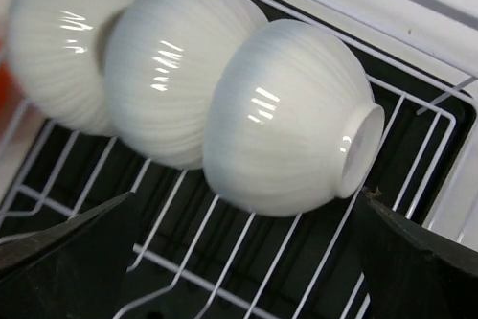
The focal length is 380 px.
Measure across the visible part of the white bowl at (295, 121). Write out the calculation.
Actual size ≈ 10.2 cm
Edge pixels: (265, 214), (325, 33)
Size in the image = √((325 − 265)² + (214 − 33)²) = 191 px
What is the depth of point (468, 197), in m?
0.33
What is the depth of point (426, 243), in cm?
9.3
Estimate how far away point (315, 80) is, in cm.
18.1
